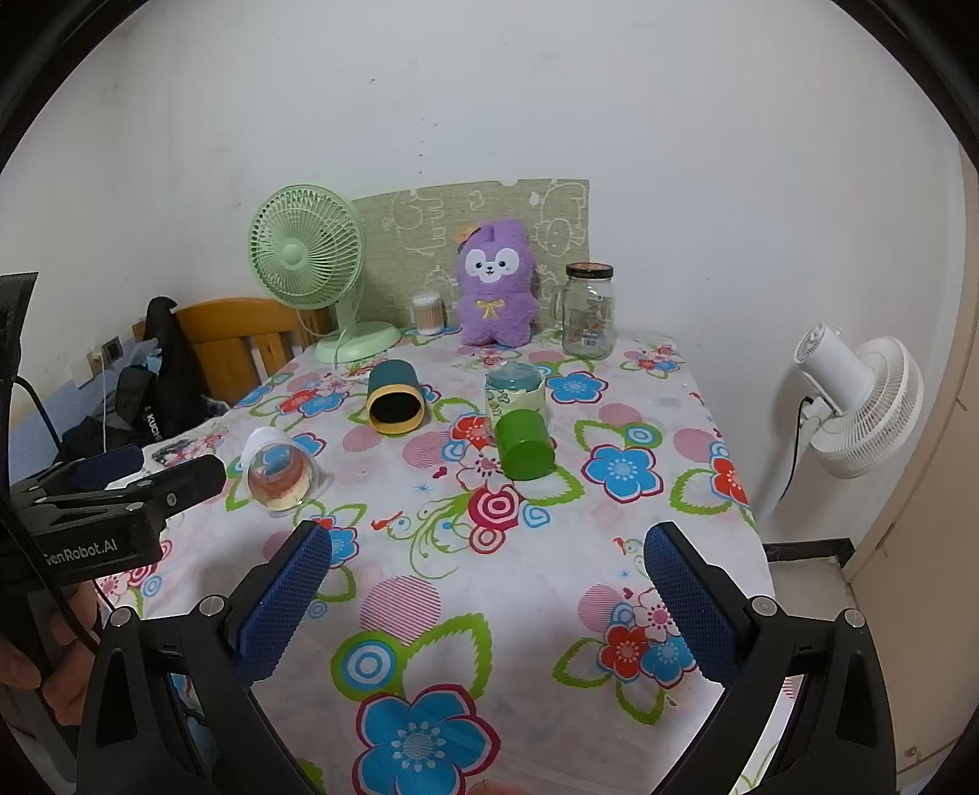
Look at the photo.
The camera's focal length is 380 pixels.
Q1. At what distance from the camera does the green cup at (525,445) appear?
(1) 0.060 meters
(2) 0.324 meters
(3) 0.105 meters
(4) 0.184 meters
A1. (2)

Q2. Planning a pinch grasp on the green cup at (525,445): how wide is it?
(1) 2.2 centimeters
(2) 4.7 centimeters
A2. (2)

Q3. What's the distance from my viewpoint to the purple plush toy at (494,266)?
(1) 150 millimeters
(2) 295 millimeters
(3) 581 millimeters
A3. (3)

